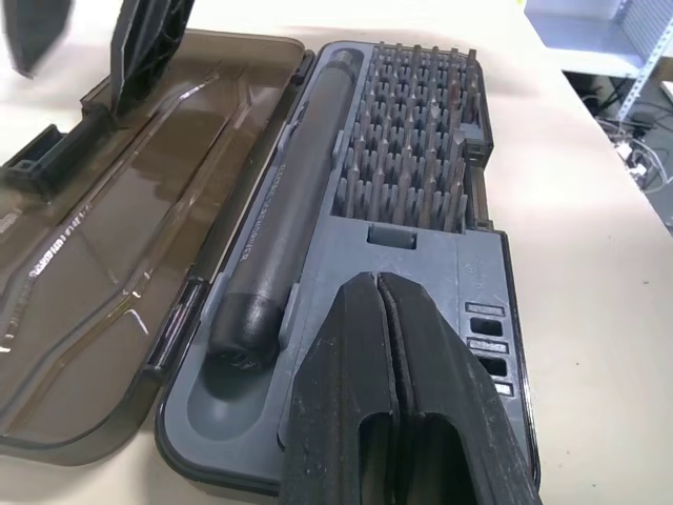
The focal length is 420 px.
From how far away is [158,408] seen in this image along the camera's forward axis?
0.285ft

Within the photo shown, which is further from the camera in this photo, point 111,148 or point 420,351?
point 111,148

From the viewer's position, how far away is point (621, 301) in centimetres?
12.8

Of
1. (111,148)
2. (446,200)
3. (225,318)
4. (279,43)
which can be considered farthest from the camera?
(279,43)

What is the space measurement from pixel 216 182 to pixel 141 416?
0.084 meters

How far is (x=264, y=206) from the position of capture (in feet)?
0.381

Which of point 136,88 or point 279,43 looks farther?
point 279,43

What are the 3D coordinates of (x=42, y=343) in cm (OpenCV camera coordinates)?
(-7.5, 2.3, 10.4)

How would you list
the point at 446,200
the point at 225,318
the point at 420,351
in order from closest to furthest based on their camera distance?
1. the point at 420,351
2. the point at 225,318
3. the point at 446,200

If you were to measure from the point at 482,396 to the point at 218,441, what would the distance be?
5.2 cm

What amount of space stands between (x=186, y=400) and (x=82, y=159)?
11.8cm

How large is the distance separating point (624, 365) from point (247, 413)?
0.102 metres

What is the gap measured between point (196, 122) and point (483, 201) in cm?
12.1

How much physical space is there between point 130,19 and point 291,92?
0.069 m

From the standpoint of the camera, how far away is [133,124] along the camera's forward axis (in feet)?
0.567

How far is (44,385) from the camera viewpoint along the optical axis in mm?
97

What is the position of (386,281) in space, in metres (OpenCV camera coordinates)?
(0.011, 0.006, 0.091)

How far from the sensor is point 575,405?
0.106m

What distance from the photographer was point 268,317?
0.304ft

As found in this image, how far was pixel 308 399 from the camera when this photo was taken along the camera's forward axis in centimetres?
6.1

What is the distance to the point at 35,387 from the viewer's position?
0.318 ft

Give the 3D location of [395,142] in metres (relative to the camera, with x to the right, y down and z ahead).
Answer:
(0.021, -0.041, 0.151)

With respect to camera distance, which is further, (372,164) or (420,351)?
(372,164)
